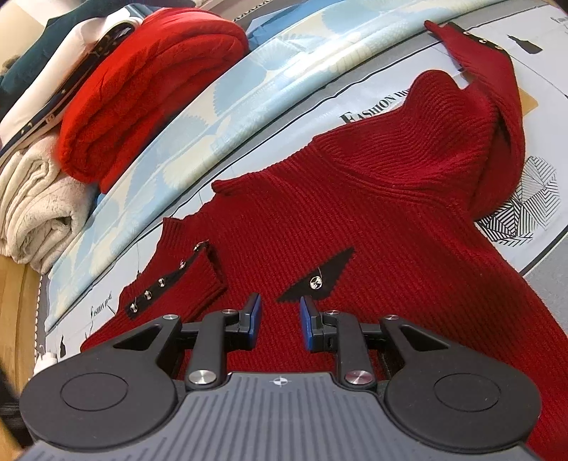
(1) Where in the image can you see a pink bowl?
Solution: I can't find the pink bowl in this picture.
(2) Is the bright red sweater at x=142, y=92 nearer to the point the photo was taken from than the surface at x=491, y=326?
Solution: No.
